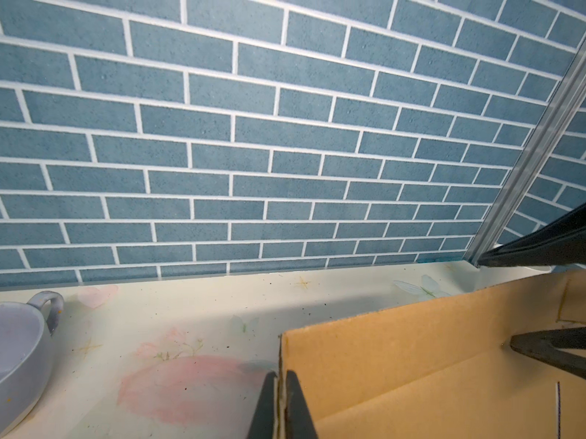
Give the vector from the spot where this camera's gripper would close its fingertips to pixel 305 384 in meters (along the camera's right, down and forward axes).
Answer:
(0.010, 0.013, 0.015)

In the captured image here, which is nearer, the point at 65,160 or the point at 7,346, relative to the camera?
the point at 7,346

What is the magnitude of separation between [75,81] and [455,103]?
0.589 metres

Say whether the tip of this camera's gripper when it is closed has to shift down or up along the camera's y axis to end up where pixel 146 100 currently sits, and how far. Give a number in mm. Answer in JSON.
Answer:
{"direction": "up", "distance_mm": 203}

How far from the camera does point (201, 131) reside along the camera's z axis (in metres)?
0.363

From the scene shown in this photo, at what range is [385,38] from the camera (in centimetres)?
39.0

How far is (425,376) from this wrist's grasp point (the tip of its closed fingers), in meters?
0.093

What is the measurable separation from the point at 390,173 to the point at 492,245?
39.0 centimetres

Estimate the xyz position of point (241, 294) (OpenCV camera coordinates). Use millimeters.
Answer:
(-89, 120, 406)

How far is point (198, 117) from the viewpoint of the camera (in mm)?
354

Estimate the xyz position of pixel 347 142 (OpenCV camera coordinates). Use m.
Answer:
(0.092, -0.124, 0.445)

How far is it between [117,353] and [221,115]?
0.327 metres

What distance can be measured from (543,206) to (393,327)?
2.243 feet

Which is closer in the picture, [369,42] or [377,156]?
[369,42]

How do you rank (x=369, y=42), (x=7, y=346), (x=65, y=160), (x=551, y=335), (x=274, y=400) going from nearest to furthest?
1. (x=274, y=400)
2. (x=551, y=335)
3. (x=7, y=346)
4. (x=65, y=160)
5. (x=369, y=42)

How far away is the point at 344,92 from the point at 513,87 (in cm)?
34.8

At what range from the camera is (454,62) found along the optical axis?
0.442 m

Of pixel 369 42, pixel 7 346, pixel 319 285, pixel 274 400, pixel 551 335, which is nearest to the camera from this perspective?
pixel 274 400

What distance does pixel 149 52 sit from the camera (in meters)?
0.307

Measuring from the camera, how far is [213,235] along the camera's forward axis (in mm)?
443

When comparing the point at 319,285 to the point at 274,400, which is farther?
the point at 319,285

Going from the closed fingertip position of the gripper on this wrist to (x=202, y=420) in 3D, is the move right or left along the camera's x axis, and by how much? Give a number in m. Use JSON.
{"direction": "left", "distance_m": 0.088}

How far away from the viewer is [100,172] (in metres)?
0.345

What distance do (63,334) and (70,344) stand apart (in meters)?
0.022

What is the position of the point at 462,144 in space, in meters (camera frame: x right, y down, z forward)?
(0.341, -0.140, 0.527)

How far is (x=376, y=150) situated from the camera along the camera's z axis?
47.1 centimetres

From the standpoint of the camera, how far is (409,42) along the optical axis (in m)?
0.403
